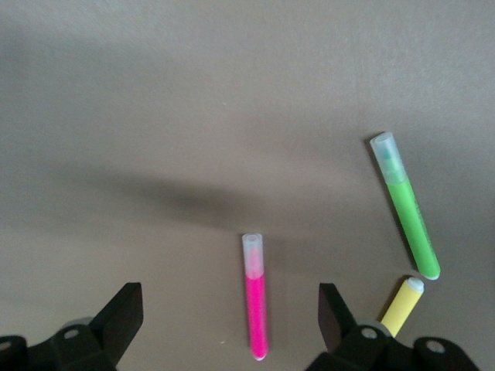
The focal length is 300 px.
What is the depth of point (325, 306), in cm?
13.6
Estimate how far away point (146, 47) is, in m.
0.192
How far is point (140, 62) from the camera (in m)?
0.196
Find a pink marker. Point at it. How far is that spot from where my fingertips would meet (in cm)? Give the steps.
Where the fingertips would meet: pixel (230, 302), depth ≈ 16.4 cm
Pink marker: pixel (256, 297), depth ≈ 25.6 cm
Ahead = object depth − fingertip depth = 25.6 − 16.4 = 9.2 cm
Right of the fingertips ≈ 1.6 cm
Down from the fingertips ≈ 3.1 cm
Total distance = √(ahead² + right² + down²) = √(9.2² + 1.6² + 3.1²) = 9.8 cm
